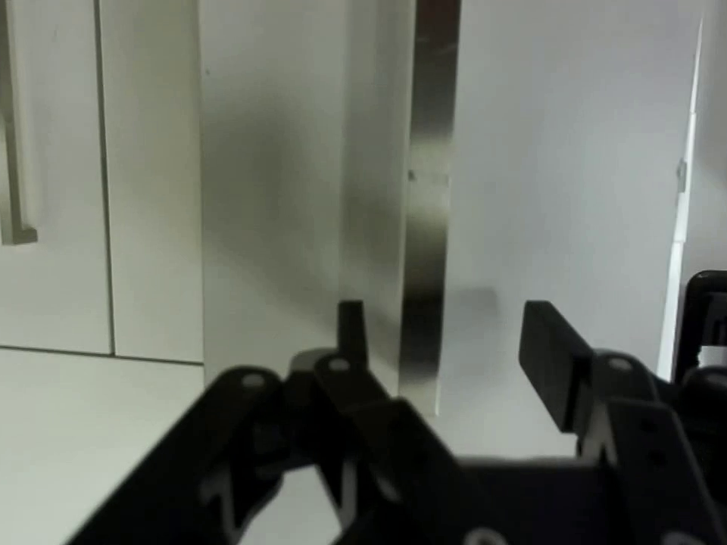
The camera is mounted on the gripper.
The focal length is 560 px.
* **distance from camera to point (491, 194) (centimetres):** 18.4
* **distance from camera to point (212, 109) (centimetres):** 17.4
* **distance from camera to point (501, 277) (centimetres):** 18.8
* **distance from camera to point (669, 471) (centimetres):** 8.6
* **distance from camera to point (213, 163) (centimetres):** 17.6
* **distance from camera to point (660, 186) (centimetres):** 18.2
